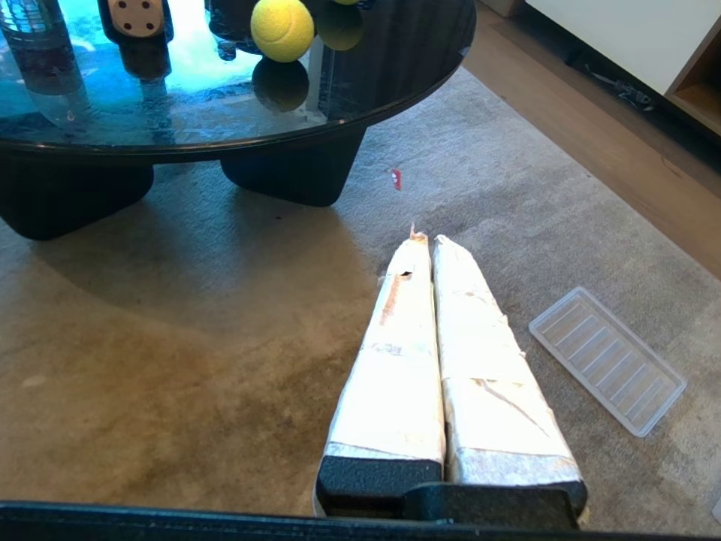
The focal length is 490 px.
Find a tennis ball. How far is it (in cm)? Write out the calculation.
Position in the image: (282, 28)
Edge pixels: (251, 31), (314, 31)
Span in pixels = 314 - 251 = 63 px
Real span ≈ 6.5 cm
Distance = focal length × real span / span in pixels = 490 × 6.5 / 63 = 50.6 cm
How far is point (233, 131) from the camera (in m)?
0.448
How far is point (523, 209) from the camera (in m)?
1.139
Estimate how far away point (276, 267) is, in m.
0.898
